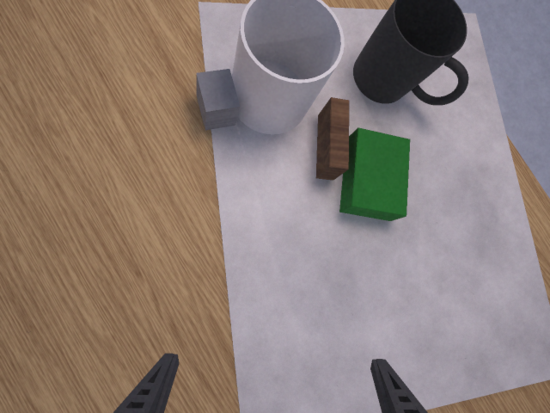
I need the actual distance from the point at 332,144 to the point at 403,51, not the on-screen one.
112 mm
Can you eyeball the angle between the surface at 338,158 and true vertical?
90 deg
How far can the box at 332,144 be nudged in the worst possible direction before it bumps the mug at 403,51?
50 mm
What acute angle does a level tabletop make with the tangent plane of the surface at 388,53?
89 deg
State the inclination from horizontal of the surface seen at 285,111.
90 deg
